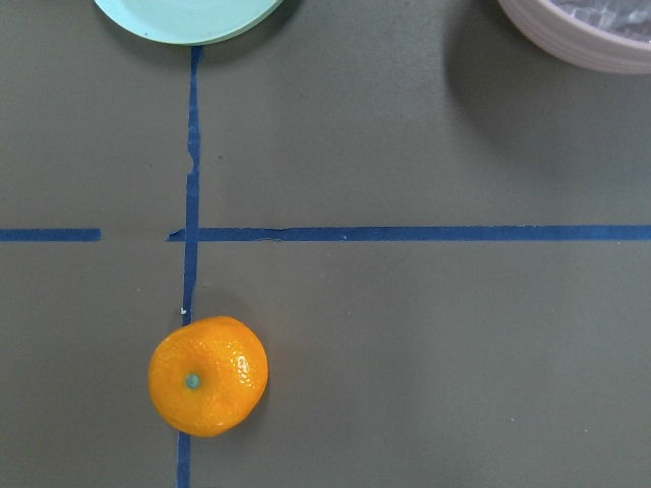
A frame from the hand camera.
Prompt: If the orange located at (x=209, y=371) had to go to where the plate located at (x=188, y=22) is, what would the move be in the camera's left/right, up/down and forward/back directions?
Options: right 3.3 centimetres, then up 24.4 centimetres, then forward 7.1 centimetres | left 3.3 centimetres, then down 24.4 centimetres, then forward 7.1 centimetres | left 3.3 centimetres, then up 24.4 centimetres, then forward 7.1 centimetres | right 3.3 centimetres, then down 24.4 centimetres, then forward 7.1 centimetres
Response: left 3.3 centimetres, then up 24.4 centimetres, then forward 7.1 centimetres

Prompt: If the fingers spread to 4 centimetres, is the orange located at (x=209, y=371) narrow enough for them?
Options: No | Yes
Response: No

